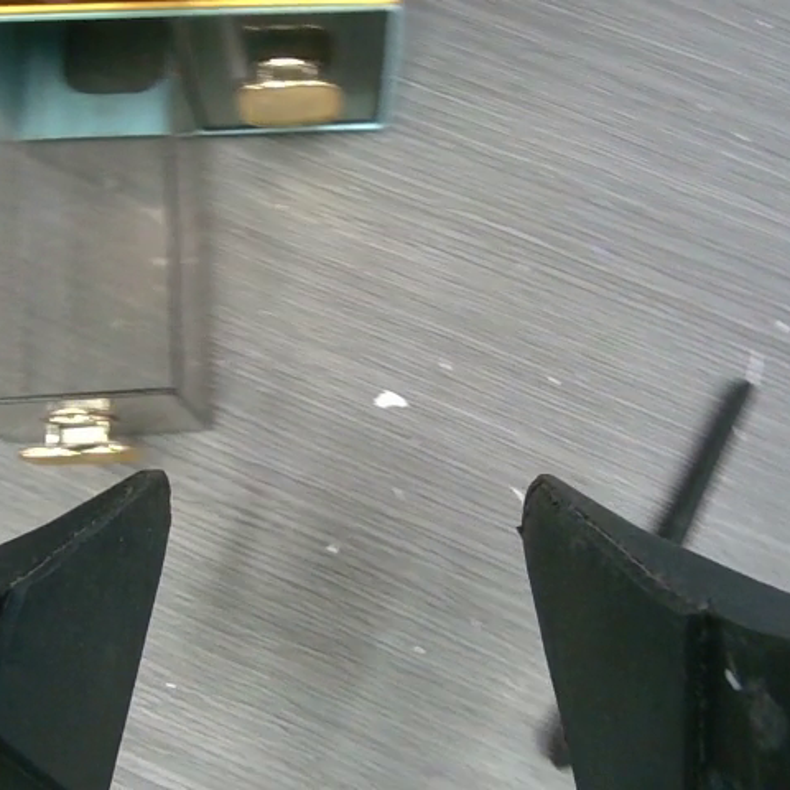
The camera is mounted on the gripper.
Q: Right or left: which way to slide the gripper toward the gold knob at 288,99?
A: left
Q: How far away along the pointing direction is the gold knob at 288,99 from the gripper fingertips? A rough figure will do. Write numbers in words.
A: eighteen centimetres
